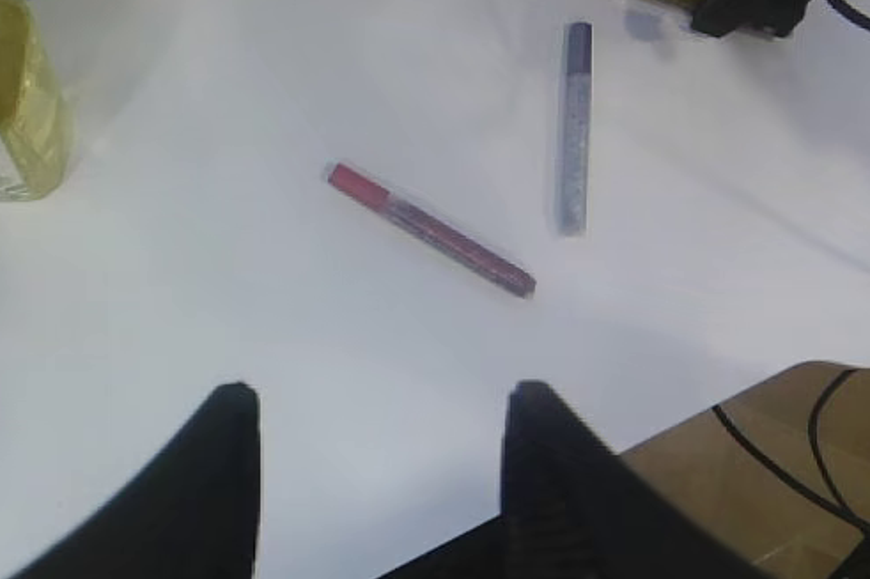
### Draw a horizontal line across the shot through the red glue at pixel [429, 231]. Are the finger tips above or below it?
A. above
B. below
B

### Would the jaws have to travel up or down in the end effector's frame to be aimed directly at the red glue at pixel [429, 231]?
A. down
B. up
A

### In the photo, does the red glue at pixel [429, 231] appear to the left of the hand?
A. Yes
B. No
B

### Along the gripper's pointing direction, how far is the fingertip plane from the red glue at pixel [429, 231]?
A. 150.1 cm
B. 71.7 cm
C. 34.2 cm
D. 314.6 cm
C

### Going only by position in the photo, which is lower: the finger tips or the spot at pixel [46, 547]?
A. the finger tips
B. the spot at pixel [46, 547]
B

